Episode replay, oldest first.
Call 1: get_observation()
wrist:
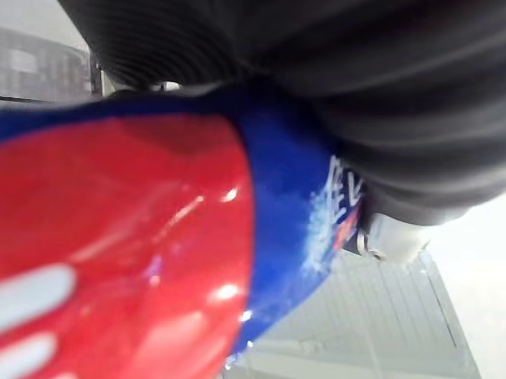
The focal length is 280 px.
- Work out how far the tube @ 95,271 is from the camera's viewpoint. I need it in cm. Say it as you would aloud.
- Four centimetres.
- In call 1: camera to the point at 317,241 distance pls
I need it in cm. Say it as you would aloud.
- Seven centimetres.
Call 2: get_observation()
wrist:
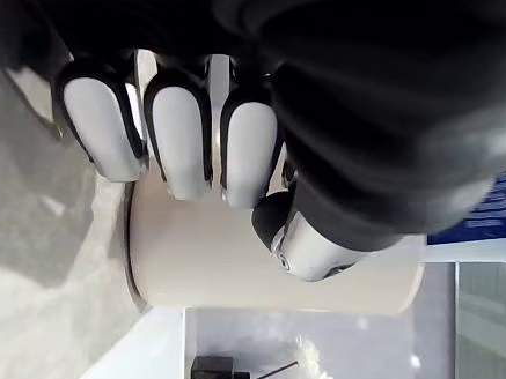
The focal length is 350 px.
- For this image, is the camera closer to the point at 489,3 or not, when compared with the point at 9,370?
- Yes.
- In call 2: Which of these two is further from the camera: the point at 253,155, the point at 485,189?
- The point at 253,155.
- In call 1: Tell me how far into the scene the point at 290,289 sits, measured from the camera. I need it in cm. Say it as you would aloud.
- Six centimetres.
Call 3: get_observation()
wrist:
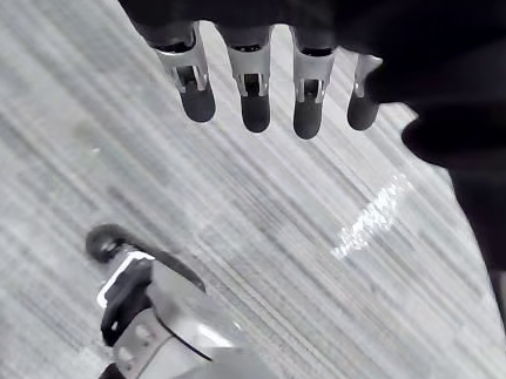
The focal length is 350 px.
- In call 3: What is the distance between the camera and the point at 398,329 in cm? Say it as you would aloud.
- Sixty-three centimetres.
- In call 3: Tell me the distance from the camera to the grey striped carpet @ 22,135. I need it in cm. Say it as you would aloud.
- Fifty-five centimetres.
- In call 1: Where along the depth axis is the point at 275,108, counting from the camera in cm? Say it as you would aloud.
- Seven centimetres.
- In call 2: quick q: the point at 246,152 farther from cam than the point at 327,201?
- Yes.
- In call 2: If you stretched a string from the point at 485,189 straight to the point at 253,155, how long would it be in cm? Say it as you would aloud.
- Five centimetres.
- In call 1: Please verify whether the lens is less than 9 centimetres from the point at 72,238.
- Yes.
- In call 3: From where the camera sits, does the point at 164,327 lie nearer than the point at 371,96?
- No.
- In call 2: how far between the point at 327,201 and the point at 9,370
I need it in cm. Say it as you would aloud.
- Nine centimetres.
